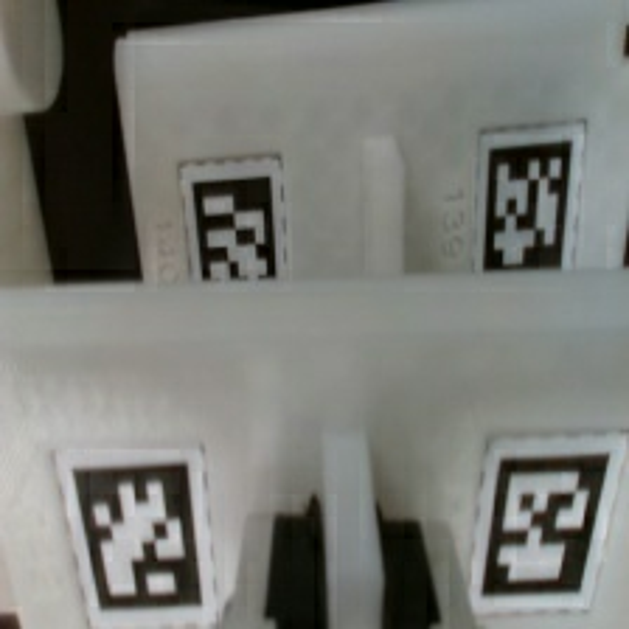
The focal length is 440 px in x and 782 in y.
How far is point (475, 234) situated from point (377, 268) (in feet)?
0.106

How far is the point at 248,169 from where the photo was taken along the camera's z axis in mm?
111

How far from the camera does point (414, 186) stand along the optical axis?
4.38 inches

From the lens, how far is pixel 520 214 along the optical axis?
11.2cm

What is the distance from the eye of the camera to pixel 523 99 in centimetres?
10.6

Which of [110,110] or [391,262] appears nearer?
[391,262]

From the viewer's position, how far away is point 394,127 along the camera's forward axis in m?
0.108

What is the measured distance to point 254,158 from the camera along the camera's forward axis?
111 mm

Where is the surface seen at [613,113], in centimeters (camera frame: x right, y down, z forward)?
(7.1, -2.7, 10.7)

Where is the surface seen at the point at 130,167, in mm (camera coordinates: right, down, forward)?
(-47, -20, 111)

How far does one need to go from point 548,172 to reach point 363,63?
0.048m

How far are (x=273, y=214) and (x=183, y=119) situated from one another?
0.083 feet

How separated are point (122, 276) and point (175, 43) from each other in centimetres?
4.6

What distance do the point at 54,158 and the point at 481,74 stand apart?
113mm

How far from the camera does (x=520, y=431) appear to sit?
0.073 meters

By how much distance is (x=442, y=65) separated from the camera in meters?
0.105

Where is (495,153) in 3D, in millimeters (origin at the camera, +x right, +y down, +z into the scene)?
(43, -22, 109)

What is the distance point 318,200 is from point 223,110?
0.026 m

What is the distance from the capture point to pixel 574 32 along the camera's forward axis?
10.3cm
